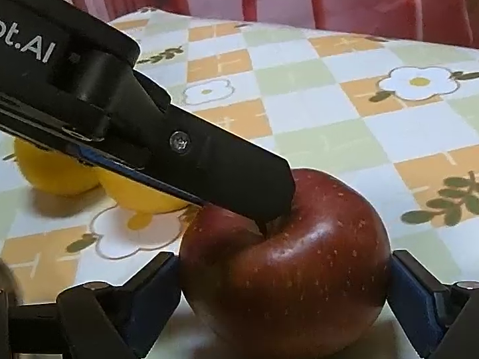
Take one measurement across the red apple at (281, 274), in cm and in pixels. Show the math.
Actual size ≈ 5.7 cm
Endpoints: (194, 310), (386, 232)
Size in the image = √((386 - 194)² + (310 - 232)²) = 207 px
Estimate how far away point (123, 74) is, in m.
0.083
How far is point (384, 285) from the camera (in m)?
0.131
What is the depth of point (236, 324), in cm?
12.4
